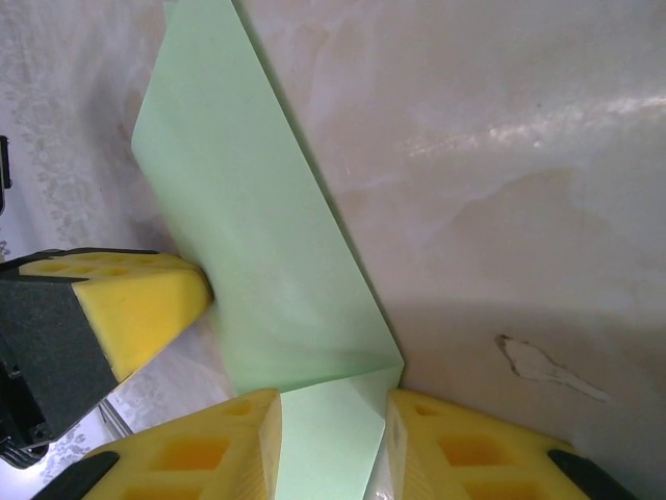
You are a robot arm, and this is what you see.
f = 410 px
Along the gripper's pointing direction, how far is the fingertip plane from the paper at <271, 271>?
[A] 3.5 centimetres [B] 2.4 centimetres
[A] 3.5 centimetres
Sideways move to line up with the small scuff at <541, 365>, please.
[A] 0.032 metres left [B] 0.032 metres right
[B] 0.032 metres right
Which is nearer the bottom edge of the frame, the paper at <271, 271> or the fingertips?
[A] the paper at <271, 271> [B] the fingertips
[B] the fingertips
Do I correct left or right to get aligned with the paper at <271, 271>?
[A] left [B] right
[A] left
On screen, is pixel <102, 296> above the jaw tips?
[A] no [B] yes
[B] yes
